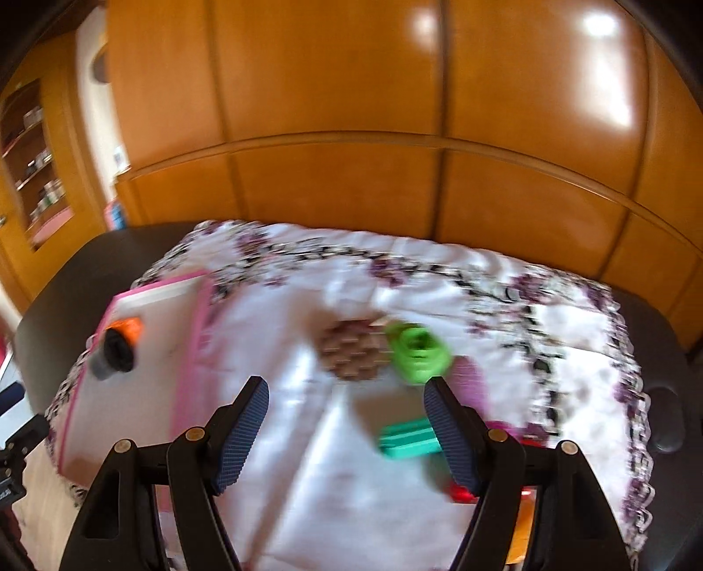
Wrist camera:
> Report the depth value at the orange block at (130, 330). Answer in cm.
About 27.5 centimeters.
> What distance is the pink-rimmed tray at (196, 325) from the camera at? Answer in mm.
About 264 millimeters.
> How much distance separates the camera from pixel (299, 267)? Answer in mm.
About 365 millimeters.
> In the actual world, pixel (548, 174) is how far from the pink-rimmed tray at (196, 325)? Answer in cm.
About 53.6 centimeters.
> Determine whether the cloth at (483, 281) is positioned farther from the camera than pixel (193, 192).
No.
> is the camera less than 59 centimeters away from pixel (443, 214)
Yes.
